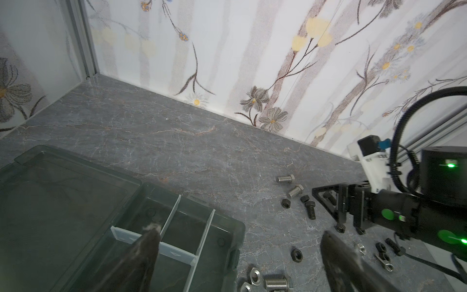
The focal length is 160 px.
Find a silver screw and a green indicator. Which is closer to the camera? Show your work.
Silver screw: pixel (289, 178), depth ≈ 46.6 cm
Green indicator: pixel (388, 214), depth ≈ 25.0 cm
Comparison: 25.0 < 46.6
Closer: green indicator
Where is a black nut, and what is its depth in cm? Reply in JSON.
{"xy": [297, 257], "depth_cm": 34.9}
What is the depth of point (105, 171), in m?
0.316
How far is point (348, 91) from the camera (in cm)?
54.9
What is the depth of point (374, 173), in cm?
27.7
